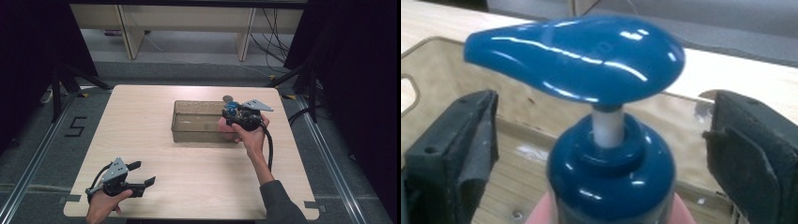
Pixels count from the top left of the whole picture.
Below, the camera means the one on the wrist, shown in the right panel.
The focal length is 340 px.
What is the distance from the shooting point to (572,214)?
0.09 metres

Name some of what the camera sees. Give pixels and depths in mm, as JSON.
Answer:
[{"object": "pink pump bottle", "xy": [608, 215], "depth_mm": 90}]

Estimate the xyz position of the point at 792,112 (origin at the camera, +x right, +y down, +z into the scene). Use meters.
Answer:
(0.162, -0.001, 0.301)

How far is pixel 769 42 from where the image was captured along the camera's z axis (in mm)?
1578

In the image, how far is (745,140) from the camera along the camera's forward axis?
87 mm

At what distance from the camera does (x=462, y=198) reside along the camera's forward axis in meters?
0.07

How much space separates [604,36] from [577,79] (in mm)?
11

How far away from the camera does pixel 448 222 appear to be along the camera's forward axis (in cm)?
6.8

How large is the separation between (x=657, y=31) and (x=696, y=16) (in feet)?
6.10

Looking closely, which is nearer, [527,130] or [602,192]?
[602,192]

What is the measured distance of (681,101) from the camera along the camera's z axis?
0.21m

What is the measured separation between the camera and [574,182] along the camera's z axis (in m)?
0.09

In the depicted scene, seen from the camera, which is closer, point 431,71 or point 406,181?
point 406,181

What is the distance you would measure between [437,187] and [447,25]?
1.491 feet

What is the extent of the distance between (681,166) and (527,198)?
11.2 centimetres

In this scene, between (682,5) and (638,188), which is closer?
(638,188)

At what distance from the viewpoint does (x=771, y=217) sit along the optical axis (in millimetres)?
79

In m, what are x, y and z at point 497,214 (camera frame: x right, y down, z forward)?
(-0.072, 0.071, 0.239)
